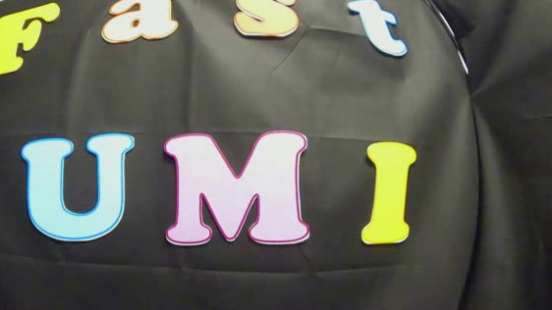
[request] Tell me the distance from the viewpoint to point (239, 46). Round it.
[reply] About 69 cm
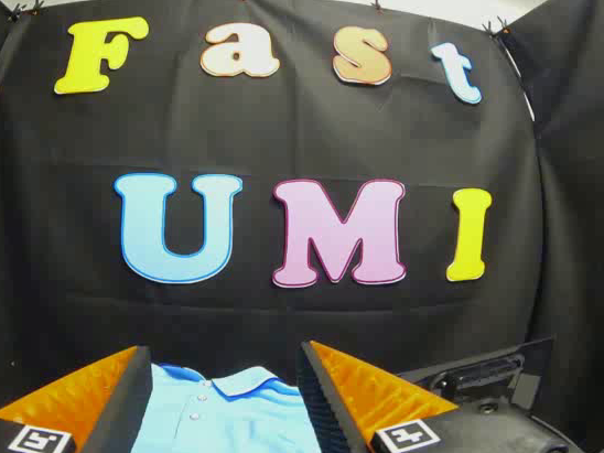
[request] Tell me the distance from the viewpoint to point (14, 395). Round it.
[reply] About 69 cm
